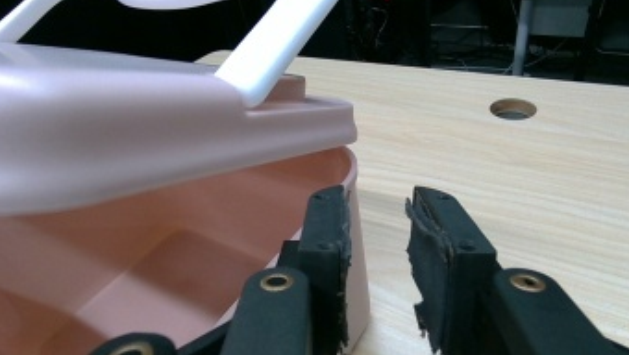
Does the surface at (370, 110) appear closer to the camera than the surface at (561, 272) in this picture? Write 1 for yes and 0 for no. 0
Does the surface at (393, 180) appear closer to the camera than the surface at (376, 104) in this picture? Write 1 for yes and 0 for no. 1
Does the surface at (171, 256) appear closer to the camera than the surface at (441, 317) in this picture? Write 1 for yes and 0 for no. 0
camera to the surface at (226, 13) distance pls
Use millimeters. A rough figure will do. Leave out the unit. 1580
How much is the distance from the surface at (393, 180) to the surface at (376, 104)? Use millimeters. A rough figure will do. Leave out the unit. 155
